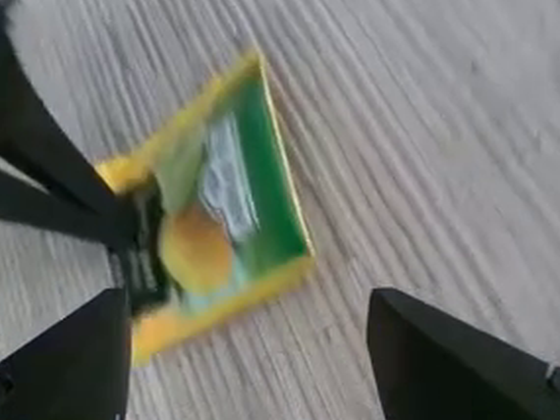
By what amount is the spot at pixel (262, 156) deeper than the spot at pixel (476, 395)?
Around 0.101 m.
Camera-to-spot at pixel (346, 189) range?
Around 0.164 m.
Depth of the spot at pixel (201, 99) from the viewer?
Around 0.195 m.
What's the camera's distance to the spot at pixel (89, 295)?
Around 0.207 m.
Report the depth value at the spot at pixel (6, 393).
Around 0.064 m.
